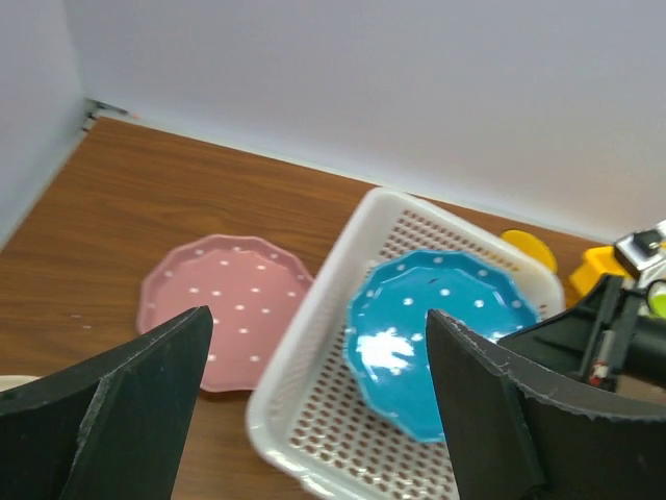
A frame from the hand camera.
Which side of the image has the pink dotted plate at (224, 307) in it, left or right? Left
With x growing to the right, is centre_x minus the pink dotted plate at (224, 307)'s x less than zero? No
